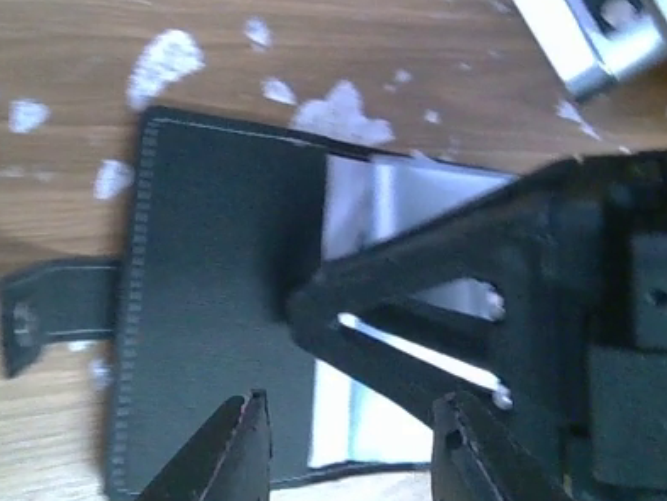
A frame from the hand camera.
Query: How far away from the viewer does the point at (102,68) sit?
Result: around 7.1 inches
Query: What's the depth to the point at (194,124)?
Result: around 7.4 inches
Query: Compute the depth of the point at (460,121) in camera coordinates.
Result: around 9.4 inches
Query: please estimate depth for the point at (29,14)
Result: around 6.8 inches
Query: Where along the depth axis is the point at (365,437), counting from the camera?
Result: around 8.5 inches
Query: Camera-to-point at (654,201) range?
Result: around 5.3 inches
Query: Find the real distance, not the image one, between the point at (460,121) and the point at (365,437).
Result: around 4.5 inches
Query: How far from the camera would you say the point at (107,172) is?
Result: around 7.2 inches
